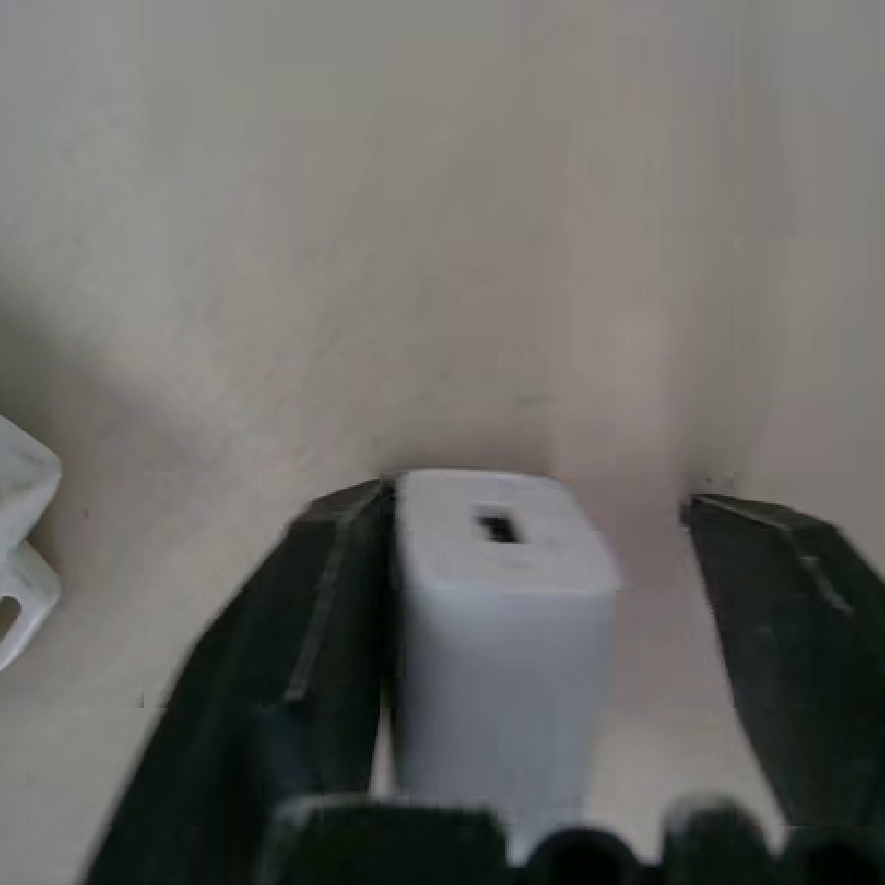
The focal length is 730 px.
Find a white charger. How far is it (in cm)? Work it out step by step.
Location: (507, 572)
Endpoints: (399, 662), (611, 664)
Apparent size = √((611 − 399)² + (664 − 662)²) = 212 px
True size ≈ 2.4 cm
Depth = focal length × true size / apparent size = 730 × 2.4 / 212 = 8.3 cm
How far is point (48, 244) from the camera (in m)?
0.094
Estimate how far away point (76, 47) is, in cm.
8.8
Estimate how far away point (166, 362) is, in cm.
9.9
